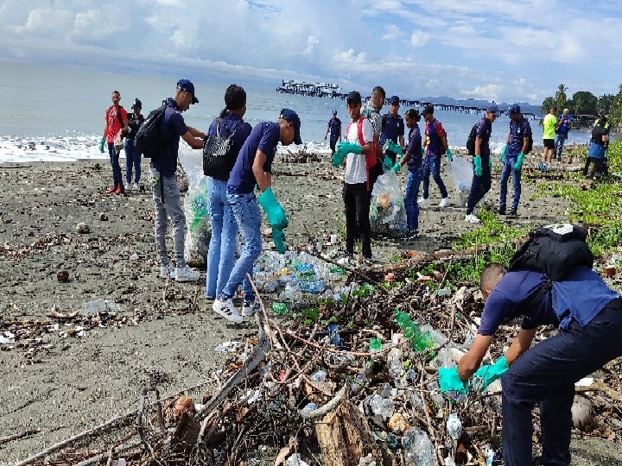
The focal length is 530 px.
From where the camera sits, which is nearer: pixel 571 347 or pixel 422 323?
pixel 571 347

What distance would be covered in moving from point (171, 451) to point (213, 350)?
149 centimetres

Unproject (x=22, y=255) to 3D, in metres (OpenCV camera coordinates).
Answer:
(-3.27, 0.26, 6.13)

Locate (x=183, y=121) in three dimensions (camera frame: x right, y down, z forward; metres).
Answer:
(-1.18, -1.04, 4.97)

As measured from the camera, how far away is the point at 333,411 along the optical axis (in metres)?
2.63

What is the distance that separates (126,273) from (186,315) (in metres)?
1.32

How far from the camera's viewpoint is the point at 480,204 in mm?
9323

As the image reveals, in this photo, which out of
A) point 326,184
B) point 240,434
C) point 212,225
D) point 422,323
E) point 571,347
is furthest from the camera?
point 326,184

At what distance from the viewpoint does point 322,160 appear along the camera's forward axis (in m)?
15.8

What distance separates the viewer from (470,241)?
6796 millimetres

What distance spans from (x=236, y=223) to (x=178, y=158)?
142 cm

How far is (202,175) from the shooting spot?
5543mm

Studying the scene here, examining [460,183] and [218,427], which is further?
[460,183]

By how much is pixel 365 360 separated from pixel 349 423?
812 mm

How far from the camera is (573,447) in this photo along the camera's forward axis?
115 inches

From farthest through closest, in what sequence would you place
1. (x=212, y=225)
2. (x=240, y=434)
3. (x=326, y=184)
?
1. (x=326, y=184)
2. (x=212, y=225)
3. (x=240, y=434)

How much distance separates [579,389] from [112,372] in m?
3.04

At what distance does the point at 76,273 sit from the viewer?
223 inches

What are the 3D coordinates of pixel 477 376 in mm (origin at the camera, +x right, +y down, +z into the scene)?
(888, 767, 2822)

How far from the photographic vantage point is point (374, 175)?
6104mm

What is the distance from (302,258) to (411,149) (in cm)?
264

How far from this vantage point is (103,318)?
15.1ft
